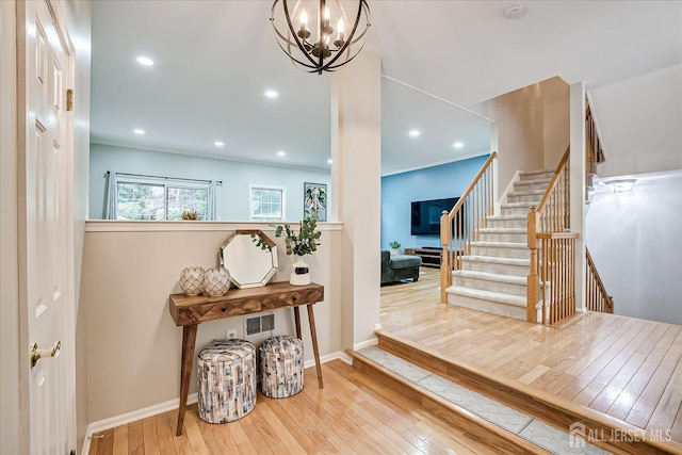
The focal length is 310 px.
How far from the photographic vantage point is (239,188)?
740 centimetres

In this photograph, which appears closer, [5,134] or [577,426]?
[5,134]

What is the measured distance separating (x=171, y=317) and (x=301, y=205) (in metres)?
6.44

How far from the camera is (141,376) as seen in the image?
201cm

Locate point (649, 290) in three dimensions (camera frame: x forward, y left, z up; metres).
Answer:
(5.41, -5.43, -1.11)

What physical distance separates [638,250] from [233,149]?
313 inches

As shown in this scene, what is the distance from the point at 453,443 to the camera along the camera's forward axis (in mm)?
1749

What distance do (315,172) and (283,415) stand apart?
7.15 m

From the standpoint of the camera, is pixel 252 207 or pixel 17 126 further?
pixel 252 207

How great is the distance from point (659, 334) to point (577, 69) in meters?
2.71

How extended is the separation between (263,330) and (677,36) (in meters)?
4.24

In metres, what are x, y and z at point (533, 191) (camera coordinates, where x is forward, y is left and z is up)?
(4.96, -3.10, 0.58)

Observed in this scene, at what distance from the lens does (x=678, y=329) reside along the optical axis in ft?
9.87

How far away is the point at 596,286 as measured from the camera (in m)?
4.70

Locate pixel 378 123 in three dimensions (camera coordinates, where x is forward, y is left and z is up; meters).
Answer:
(2.91, -0.36, 0.99)

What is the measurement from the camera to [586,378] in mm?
2039

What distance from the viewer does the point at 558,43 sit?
271 cm

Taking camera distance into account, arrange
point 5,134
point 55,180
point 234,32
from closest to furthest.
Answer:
point 5,134
point 55,180
point 234,32

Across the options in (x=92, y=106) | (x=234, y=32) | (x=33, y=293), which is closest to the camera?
(x=33, y=293)

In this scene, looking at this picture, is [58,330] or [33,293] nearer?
[33,293]

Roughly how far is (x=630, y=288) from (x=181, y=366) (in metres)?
7.32

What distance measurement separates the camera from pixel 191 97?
12.9 ft

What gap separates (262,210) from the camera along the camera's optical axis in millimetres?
7816
